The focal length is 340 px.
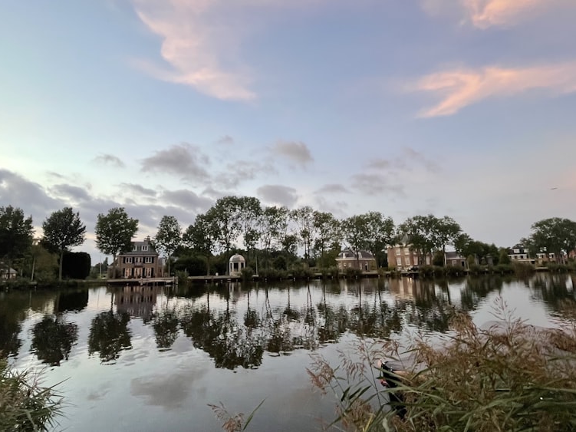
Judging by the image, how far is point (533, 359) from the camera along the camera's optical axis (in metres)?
2.75

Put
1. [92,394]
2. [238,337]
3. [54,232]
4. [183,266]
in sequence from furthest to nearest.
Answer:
[183,266], [54,232], [238,337], [92,394]

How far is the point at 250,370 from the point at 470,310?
16.4 meters

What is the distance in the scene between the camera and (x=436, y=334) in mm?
14621

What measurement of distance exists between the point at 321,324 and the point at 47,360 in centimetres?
1227

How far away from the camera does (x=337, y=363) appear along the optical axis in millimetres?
10751

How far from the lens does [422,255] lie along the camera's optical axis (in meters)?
80.7

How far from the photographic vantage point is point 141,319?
21.1 metres

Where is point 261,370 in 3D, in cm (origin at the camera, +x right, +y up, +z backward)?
(-87, -488, -1082)

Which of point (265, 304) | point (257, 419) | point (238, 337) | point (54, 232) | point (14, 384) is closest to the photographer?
point (14, 384)

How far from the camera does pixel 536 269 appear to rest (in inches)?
2954

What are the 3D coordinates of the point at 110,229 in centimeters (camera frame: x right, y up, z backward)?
(-3594, -288, -6762)

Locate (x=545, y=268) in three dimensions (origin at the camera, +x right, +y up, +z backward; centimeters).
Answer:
(5342, -1095, -7496)

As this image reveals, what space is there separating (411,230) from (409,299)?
172 ft

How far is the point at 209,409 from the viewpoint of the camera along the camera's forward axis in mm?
8132

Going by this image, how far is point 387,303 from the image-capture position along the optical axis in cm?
2649

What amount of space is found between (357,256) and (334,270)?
13558 mm

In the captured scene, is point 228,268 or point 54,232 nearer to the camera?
point 54,232

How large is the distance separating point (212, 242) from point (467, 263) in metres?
57.0

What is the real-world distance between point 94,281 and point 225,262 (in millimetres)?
27639

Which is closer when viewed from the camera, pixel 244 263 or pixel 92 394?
pixel 92 394

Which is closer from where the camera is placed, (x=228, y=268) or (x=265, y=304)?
(x=265, y=304)

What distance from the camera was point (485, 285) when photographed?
42.5 m
